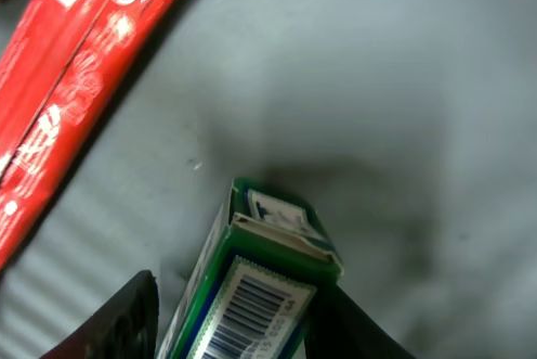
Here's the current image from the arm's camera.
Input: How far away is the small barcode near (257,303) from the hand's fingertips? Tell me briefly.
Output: My estimate: 25 mm.
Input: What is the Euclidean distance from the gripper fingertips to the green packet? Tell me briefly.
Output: The fingertips are 32 mm from the green packet.
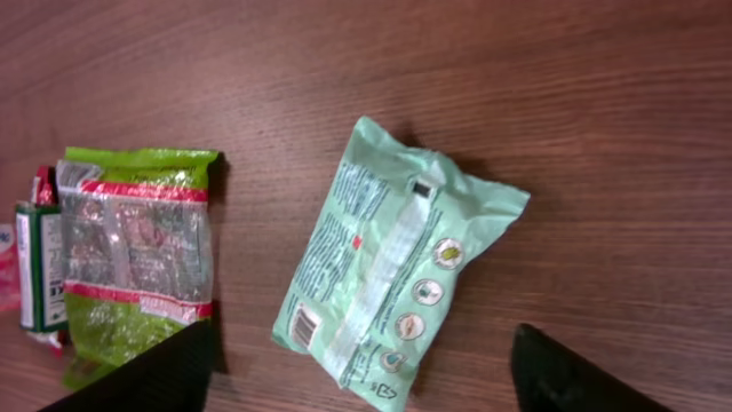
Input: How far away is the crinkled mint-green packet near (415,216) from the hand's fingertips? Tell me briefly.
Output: My estimate: 70 mm.
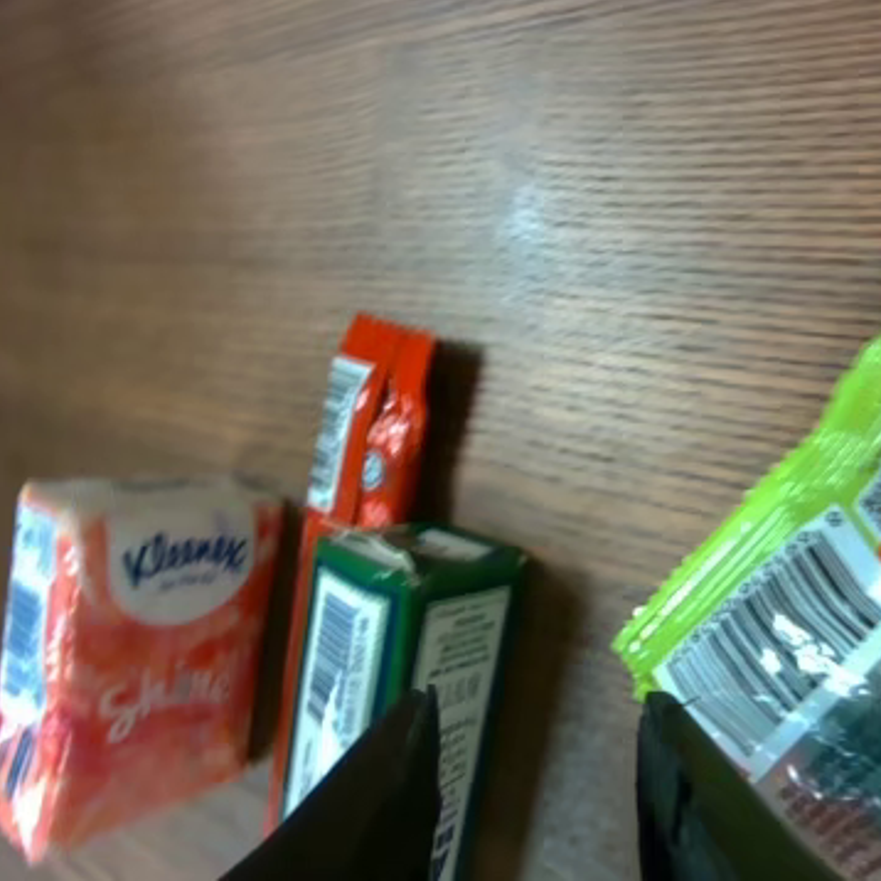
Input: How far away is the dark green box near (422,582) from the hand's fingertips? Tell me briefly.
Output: My estimate: 43 mm.
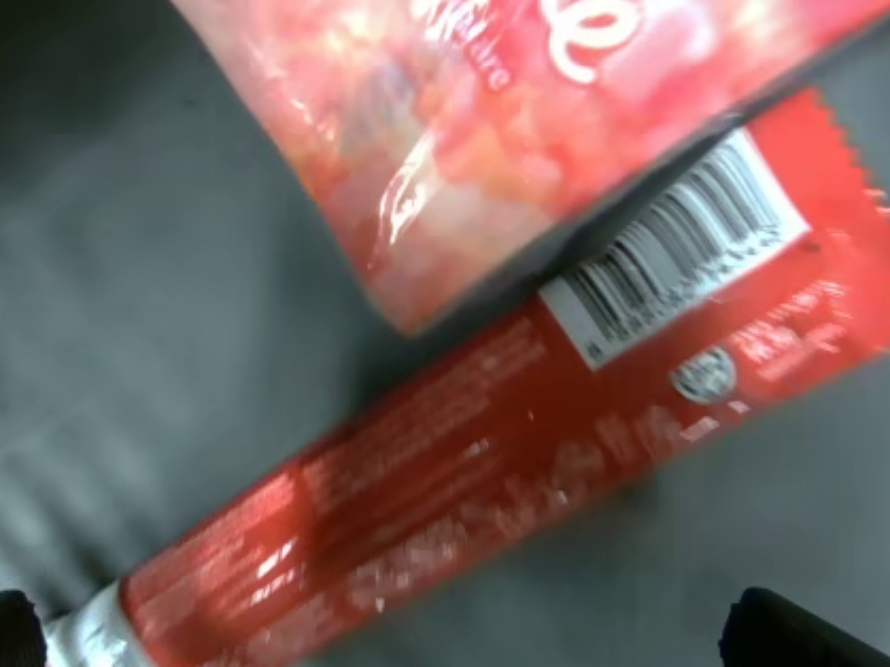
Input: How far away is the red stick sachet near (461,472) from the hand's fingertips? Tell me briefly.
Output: My estimate: 25 mm.
